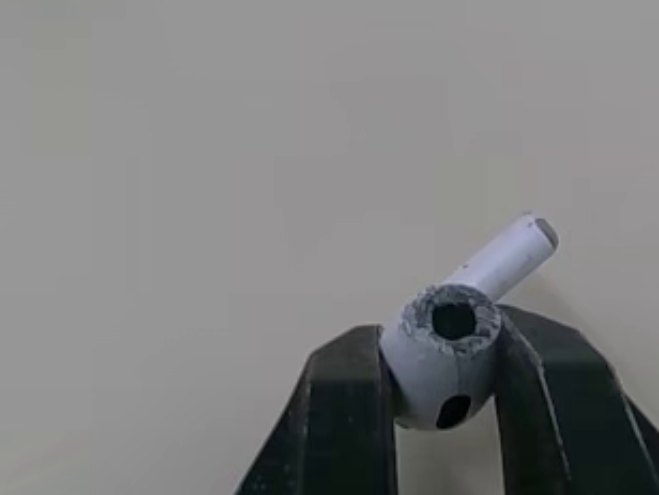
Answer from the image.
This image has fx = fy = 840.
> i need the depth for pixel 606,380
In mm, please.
75 mm
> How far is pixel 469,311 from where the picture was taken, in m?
0.092 m
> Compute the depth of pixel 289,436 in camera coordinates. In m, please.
0.073 m
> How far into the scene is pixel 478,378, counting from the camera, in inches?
3.6 in
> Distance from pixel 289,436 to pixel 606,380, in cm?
2.9 cm
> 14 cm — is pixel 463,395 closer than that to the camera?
Yes
